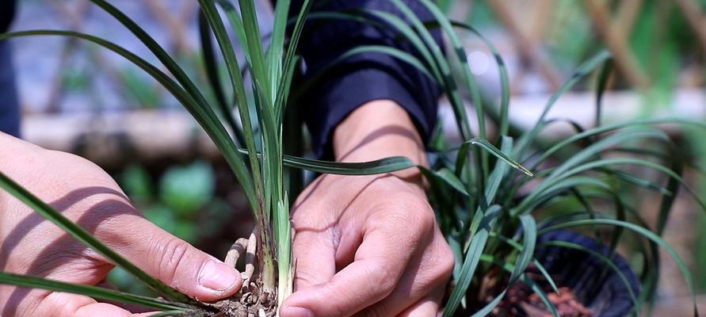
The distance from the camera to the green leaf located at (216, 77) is 24.7 inches.
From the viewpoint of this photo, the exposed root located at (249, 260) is 19.4 inches away.
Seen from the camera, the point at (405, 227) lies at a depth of 19.0 inches.
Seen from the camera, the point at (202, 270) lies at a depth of 18.3 inches.
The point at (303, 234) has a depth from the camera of 20.1 inches.
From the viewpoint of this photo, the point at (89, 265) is 18.2 inches away.
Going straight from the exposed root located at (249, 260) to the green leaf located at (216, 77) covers 6.5 inches.
